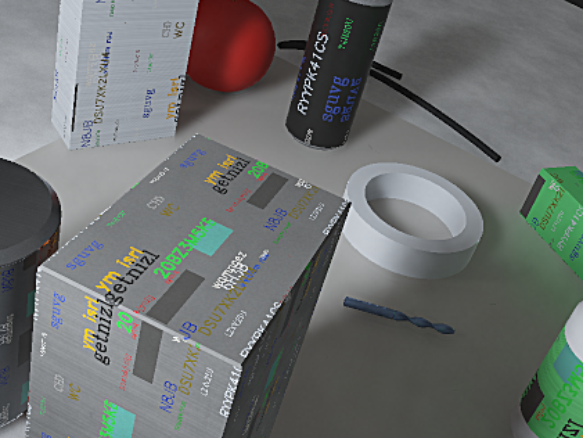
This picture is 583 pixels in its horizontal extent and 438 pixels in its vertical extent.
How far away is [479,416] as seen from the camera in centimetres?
44.4

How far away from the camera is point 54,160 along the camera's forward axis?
535mm

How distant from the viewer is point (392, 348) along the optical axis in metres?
0.470

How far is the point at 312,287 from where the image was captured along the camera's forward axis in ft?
0.906

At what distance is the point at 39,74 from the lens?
617 millimetres

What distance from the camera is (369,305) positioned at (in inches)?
19.12

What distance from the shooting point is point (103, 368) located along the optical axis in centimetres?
23.1

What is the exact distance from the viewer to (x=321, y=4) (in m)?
0.562

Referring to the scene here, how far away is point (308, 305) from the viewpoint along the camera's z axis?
0.287 metres
